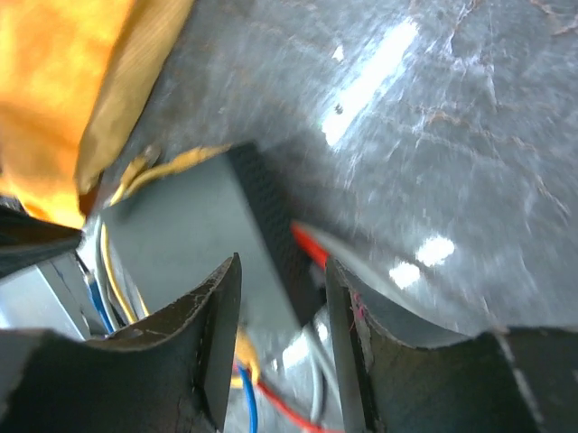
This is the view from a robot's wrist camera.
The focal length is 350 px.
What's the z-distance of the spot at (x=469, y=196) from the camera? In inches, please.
The spot at (x=469, y=196) sits about 6.0 inches away.
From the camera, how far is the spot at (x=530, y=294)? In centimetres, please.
Roughly 15.0 centimetres from the viewpoint.
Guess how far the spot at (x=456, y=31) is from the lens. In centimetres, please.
Somewhere near 13.7 centimetres.
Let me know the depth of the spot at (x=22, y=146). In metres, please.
It's 0.221 metres away.
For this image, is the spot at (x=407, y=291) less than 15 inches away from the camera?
Yes.
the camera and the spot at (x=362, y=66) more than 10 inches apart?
No.
